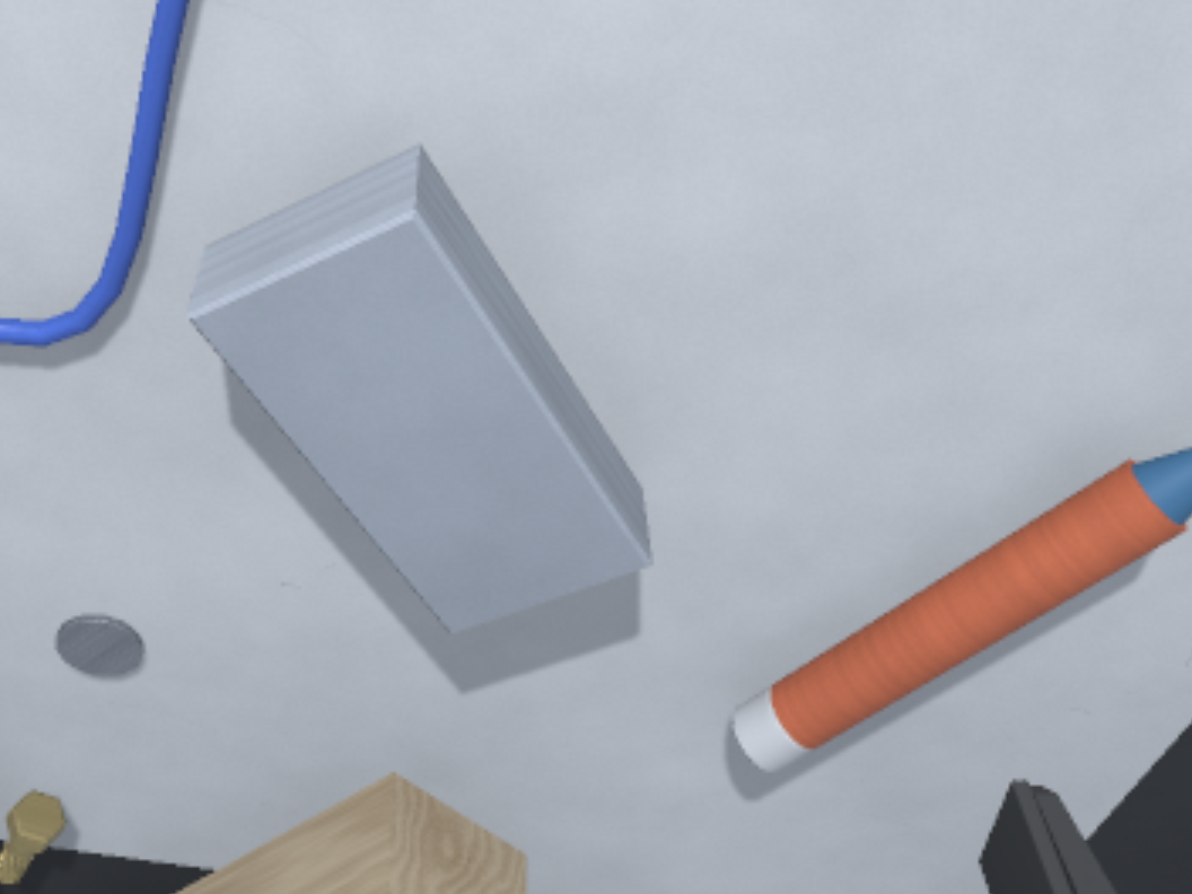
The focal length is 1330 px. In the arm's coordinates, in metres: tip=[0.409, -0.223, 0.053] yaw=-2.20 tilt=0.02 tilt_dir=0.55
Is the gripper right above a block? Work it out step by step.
Block: pixel (424, 394)
Spot straight below the gripper: (472, 167)
Gap right in the picture: about -0.009 m
Gap up in the picture: about -0.032 m
Picture right, in the arm's axes = (cos(yaw), sin(yaw)) = (cos(-2.20), sin(-2.20)) = (-0.589, -0.808)
Picture up, in the arm's axes = (-sin(yaw), cos(yaw)) = (0.808, -0.589)
Move = gap right * picture right + gap up * picture up = -0.009 * (-0.589, -0.808) + (-0.032) * (0.808, -0.589) = (-0.021, 0.026) m
New position = tip + move = (0.409, -0.223) + (-0.021, 0.026) = (0.388, -0.197) m
Length of the move = sqrt((-0.021)^2 + 0.026^2) = 0.033 m
Lined up (within 0.02 m)? 0.033 >= 0.02, so no
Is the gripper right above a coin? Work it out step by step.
Coin: pixel (99, 645)
Spot straight below the gripper: (472, 167)
Gap right in the picture: about -0.084 m
Gap up in the picture: about -0.124 m
Picture right, in the arm's axes = (cos(yaw), sin(yaw)) = (cos(-2.20), sin(-2.20)) = (-0.589, -0.808)
Picture up, in the arm's axes = (-sin(yaw), cos(yaw)) = (0.808, -0.589)
Move = gap right * picture right + gap up * picture up = -0.084 * (-0.589, -0.808) + (-0.124) * (0.808, -0.589) = (-0.051, 0.141) m
New position = tip + move = (0.409, -0.223) + (-0.051, 0.141) = (0.358, -0.082) m
Length of the move = sqrt((-0.051)^2 + 0.141^2) = 0.150 m
Lined up (within 0.02 m)? 0.150 >= 0.02, so no
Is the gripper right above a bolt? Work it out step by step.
Bolt: pixel (28, 834)
Spot straight below the gripper: (472, 167)
Gap right in the picture: about -0.111 m
Gap up in the picture: about -0.184 m
Picture right, in the arm's axes = (cos(yaw), sin(yaw)) = (cos(-2.20), sin(-2.20)) = (-0.589, -0.808)
Picture up, in the arm's axes = (-sin(yaw), cos(yaw)) = (0.808, -0.589)
Move = gap right * picture right + gap up * picture up = -0.111 * (-0.589, -0.808) + (-0.184) * (0.808, -0.589) = (-0.083, 0.198) m
New position = tip + move = (0.409, -0.223) + (-0.083, 0.198) = (0.326, -0.025) m
Length of the move = sqrt((-0.083)^2 + 0.198^2) = 0.215 m
Lined up (within 0.02 m)? 0.215 >= 0.02, so no
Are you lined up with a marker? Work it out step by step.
Marker: pixel (983, 601)
Spot straight below the gripper: (472, 167)
Gap right in the picture: about 0.101 m
Gap up in the picture: about -0.093 m
Picture right, in the arm's axes = (cos(yaw), sin(yaw)) = (cos(-2.20), sin(-2.20)) = (-0.589, -0.808)
Picture up, in the arm's axes = (-sin(yaw), cos(yaw)) = (0.808, -0.589)
Move = gap right * picture right + gap up * picture up = 0.101 * (-0.589, -0.808) + (-0.093) * (0.808, -0.589) = (-0.135, -0.027) m
New position = tip + move = (0.409, -0.223) + (-0.135, -0.027) = (0.274, -0.250) m
Length of the move = sqrt((-0.135)^2 + (-0.027)^2) = 0.138 m
Lined up (within 0.02 m)? 0.138 >= 0.02, so no
